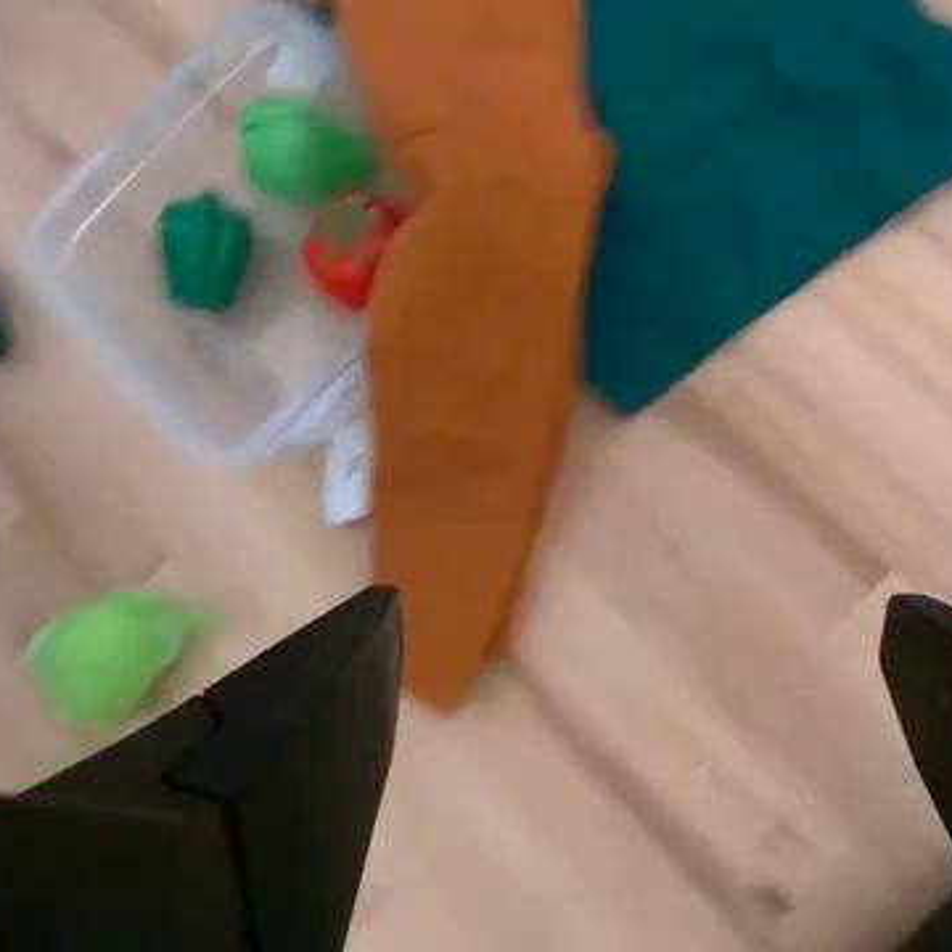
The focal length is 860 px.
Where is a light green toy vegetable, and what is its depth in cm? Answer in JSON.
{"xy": [107, 649], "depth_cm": 37.1}
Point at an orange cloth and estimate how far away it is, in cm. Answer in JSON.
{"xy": [466, 64], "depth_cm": 37.3}
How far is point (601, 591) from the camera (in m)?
0.372
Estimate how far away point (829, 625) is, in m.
0.351
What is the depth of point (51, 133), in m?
0.487
